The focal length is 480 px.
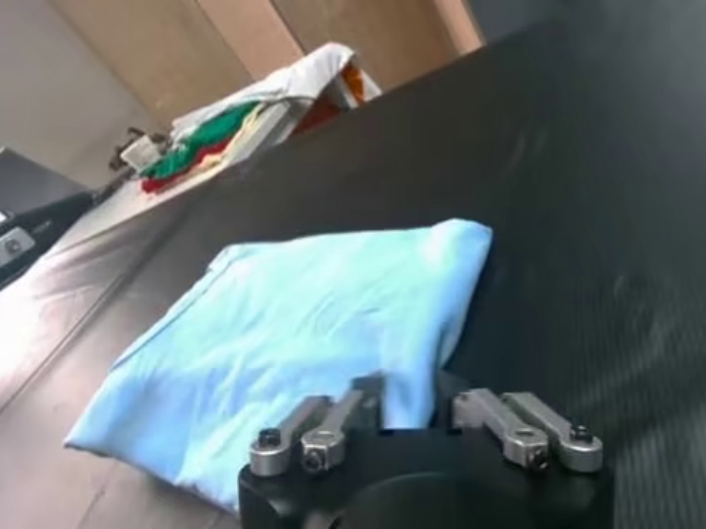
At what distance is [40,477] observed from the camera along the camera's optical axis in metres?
0.419

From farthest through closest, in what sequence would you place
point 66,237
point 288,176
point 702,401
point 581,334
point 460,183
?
point 66,237 > point 288,176 > point 460,183 > point 581,334 > point 702,401

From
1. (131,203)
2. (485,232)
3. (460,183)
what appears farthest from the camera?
(131,203)

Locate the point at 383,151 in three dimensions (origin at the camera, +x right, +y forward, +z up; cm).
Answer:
(3.2, 48.6, 11.5)

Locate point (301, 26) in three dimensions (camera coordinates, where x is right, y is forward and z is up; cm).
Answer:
(-19.0, 179.0, 88.7)

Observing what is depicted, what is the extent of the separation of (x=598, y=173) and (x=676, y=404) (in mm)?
157

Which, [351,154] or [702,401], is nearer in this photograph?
[702,401]

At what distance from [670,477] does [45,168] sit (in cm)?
161.8

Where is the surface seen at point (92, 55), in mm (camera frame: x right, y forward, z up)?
(-1178, 2236, 949)

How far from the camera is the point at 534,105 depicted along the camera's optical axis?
1.238 feet

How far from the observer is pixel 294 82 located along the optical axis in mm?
1072

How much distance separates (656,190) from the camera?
24.0 cm

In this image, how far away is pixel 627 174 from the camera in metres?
0.260

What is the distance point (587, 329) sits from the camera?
0.207 metres

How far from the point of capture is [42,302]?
2.940 feet

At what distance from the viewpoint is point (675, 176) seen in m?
0.240

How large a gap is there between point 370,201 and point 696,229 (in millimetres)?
260

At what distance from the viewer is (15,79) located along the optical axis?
2.218 meters

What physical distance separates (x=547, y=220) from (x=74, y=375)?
528 millimetres

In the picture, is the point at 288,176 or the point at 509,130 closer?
the point at 509,130

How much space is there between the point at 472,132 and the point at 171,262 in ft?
1.375

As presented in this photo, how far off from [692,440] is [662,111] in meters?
0.216
